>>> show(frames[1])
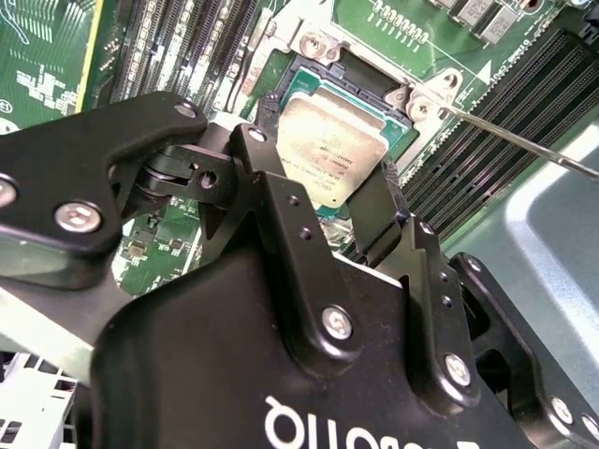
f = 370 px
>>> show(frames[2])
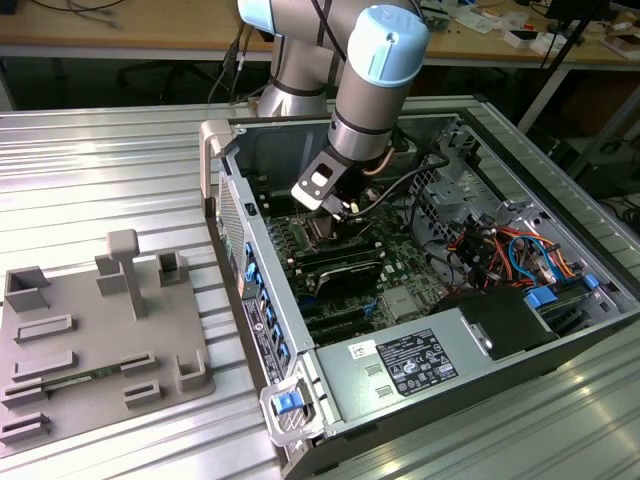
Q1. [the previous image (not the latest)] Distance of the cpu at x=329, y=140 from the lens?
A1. I'd say 141 mm.

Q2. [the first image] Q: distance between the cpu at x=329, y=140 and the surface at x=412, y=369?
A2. roughly 90 mm

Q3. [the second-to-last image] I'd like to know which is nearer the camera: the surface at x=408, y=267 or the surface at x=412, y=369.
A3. Should be the surface at x=412, y=369.

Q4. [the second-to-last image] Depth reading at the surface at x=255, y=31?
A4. Roughly 120 mm from the viewpoint.

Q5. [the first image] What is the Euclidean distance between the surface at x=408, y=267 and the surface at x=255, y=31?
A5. Close to 89 mm.

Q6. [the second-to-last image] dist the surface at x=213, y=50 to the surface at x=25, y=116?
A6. About 78 mm apart.

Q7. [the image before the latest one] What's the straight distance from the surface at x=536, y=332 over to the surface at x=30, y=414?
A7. ~261 mm

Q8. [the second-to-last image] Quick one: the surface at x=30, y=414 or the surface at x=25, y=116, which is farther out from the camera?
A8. The surface at x=30, y=414 lies farther out.

